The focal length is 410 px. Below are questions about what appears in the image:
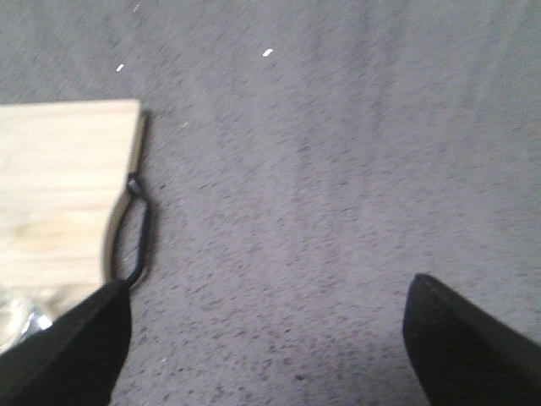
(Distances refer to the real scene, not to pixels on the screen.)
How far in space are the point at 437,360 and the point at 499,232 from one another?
23.6 centimetres

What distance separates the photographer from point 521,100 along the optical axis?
375 millimetres

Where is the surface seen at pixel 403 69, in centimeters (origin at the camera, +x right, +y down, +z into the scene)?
(12.6, -12.1, 40.5)

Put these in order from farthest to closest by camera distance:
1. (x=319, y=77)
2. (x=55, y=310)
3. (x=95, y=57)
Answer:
(x=95, y=57) > (x=319, y=77) > (x=55, y=310)

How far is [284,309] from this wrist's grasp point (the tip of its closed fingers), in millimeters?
164

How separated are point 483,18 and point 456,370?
462 mm

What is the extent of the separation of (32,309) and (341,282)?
20.0 centimetres

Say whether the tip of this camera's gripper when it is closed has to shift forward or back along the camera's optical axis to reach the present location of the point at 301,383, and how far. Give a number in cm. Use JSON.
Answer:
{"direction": "forward", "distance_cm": 13.2}

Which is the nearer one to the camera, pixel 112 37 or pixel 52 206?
pixel 52 206

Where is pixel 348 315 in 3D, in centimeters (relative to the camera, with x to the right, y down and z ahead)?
(4.9, 7.9, 27.1)

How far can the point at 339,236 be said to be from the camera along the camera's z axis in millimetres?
304

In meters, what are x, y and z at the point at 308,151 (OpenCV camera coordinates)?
(0.029, -0.036, 0.351)

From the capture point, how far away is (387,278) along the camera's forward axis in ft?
0.93

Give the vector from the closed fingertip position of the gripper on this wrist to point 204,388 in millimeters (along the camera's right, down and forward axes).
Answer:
(-42, 85, 132)

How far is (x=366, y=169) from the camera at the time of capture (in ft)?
1.11

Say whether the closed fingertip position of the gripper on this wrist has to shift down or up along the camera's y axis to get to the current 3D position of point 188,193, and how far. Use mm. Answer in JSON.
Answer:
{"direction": "up", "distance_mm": 32}

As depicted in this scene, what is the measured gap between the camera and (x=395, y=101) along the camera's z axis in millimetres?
381

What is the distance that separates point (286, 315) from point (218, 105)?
0.684ft

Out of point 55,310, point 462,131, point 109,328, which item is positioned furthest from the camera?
point 462,131

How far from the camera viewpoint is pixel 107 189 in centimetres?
31.6

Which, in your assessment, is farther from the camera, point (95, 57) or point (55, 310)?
point (95, 57)

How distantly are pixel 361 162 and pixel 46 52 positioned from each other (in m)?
0.35

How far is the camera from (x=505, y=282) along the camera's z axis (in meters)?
0.28

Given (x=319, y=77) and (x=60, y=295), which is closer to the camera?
(x=60, y=295)

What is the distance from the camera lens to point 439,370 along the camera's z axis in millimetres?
99

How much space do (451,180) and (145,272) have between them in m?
0.24

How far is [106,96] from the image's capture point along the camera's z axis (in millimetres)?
401
